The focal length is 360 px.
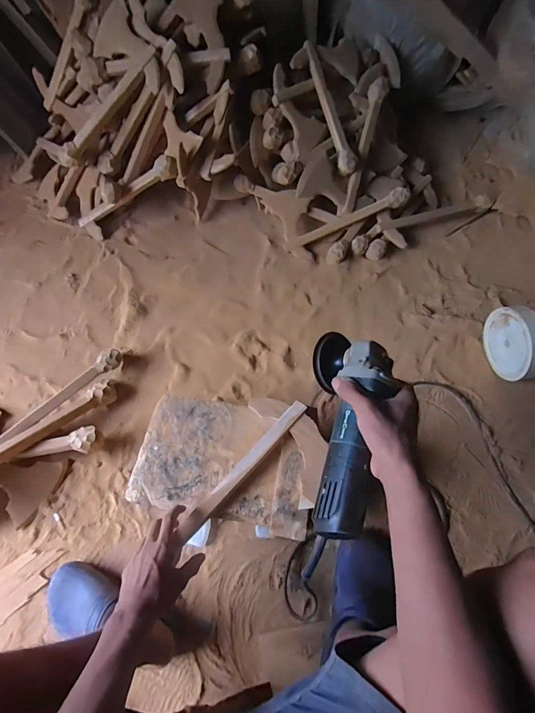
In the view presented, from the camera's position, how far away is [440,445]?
0.85 meters

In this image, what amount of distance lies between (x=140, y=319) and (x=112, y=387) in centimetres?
21.1

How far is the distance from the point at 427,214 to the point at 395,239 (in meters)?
0.15

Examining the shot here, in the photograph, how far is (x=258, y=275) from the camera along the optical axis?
3.426 ft

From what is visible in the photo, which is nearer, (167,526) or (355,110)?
(167,526)

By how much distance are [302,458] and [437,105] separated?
4.232 feet

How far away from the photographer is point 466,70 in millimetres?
1065

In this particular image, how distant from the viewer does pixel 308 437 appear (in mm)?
660

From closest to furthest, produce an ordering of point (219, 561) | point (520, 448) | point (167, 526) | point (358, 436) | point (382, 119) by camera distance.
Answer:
point (358, 436) → point (167, 526) → point (219, 561) → point (520, 448) → point (382, 119)

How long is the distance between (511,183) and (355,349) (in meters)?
0.97

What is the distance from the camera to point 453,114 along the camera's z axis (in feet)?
4.07

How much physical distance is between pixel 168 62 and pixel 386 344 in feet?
2.88

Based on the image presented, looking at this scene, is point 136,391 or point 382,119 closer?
point 136,391

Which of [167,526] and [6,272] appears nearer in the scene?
[167,526]

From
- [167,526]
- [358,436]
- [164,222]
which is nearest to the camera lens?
[358,436]

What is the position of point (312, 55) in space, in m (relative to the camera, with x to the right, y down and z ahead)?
(0.122, -0.817, 0.968)

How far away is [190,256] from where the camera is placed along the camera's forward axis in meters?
1.10

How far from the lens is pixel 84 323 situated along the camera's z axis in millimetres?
974

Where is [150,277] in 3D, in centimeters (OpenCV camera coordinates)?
(-34.4, -23.3, 105.0)

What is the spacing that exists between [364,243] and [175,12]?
0.75 meters

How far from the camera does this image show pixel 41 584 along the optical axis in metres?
0.71

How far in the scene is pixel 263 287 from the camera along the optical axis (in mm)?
1025

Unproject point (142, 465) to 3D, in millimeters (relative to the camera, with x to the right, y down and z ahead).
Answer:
(-233, 202, 662)
